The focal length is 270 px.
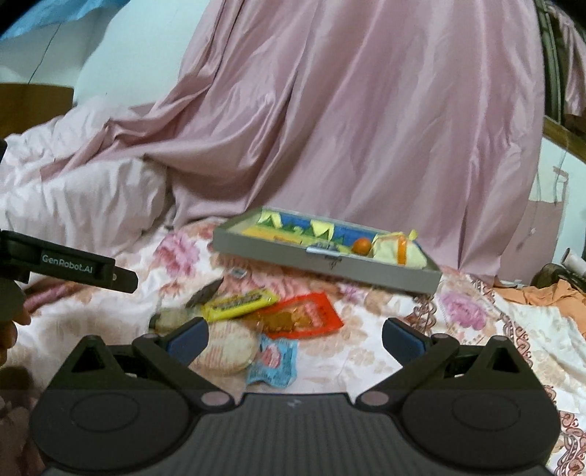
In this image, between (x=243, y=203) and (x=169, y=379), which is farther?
(x=243, y=203)

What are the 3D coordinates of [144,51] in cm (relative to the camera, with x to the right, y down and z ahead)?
(-60.9, -82.1, 73.4)

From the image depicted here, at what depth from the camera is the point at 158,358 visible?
7.0cm

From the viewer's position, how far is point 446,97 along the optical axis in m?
0.53

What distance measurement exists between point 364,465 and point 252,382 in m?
0.25

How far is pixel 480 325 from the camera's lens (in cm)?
33.8

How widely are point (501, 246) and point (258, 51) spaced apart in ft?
2.94

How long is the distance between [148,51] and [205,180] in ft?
2.52

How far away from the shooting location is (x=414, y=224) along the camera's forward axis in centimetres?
69.3

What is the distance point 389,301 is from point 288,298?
153 millimetres

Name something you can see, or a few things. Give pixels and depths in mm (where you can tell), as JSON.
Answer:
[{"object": "grey tray", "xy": [321, 258], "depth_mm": 373}, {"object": "red packet", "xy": [300, 317], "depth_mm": 365}, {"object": "pale yellow packet", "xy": [393, 252], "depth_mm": 375}, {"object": "pink satin curtain", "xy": [348, 128], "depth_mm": 661}, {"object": "orange ball", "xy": [362, 245]}, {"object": "blue-pink sachet", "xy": [272, 361], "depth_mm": 292}]

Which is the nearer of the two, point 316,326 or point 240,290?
point 316,326

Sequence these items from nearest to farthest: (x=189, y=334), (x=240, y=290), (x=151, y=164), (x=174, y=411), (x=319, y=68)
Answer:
(x=174, y=411), (x=189, y=334), (x=240, y=290), (x=151, y=164), (x=319, y=68)

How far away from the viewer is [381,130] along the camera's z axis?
0.61 m

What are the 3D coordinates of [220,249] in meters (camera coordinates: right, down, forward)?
(-0.114, -0.007, 0.401)

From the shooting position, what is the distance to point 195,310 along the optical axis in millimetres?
354

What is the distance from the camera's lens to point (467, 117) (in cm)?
57.8

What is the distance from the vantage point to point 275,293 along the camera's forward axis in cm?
42.2
